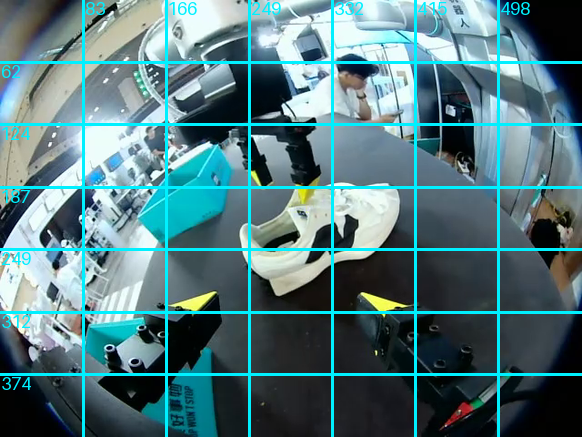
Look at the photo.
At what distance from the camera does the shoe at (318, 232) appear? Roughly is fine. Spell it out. ten inches
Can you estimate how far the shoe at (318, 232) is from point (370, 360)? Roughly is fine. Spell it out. seven inches
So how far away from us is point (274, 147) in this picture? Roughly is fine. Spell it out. thirty-four inches
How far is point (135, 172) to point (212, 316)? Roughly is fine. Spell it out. two hundred sixty inches
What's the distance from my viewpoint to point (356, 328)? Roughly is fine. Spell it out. nine inches
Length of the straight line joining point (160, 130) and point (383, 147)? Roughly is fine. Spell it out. two hundred fifty-two inches
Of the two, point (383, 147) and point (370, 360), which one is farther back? point (383, 147)
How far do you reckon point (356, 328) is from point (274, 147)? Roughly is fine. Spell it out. thirty-two inches
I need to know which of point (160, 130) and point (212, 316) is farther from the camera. point (160, 130)
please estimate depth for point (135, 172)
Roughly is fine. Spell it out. one hundred seventy-four inches
